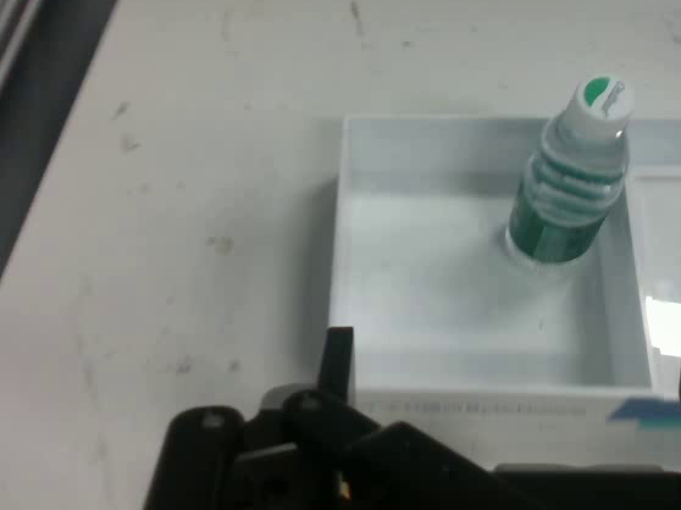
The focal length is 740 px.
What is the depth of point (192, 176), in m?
0.58
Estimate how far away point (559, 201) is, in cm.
45.5
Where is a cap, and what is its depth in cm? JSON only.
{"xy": [601, 107], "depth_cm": 40.6}
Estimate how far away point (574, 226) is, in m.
0.47
